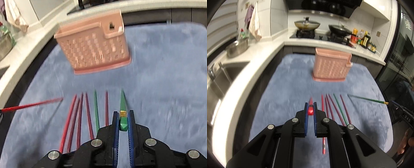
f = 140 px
1. How far off is the holder located at (96, 50) from the mat located at (179, 88)?
Around 23.4 centimetres.
2. More than 60 centimetres between the camera and the mat located at (179, 88)?
no
3. How far is the surface at (104, 83) from me, looking through this camera?
38.0 centimetres or so.
4. Which is the far one, the holder located at (96, 50) or the surface at (184, 139)?
The holder located at (96, 50) lies farther out.
5. Could you estimate how far the surface at (47, 112) is from the camera?
The camera is 37.7 centimetres from the surface at (47, 112).
6. For this image, determine the depth of the surface at (121, 145).
Somewhere near 25.5 centimetres.
7. Distance from camera: which is greater, the surface at (90, 138) or the surface at (189, 59)?
The surface at (189, 59) is further away.
